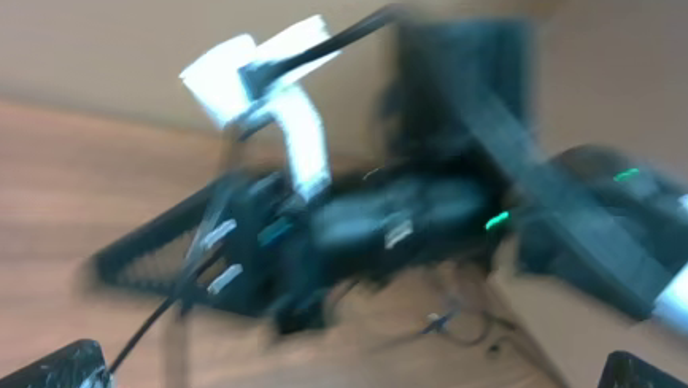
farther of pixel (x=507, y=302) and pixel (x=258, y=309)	Pixel (x=507, y=302)
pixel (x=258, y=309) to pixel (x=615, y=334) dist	85 cm
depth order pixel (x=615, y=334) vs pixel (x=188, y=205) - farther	Pixel (x=615, y=334)
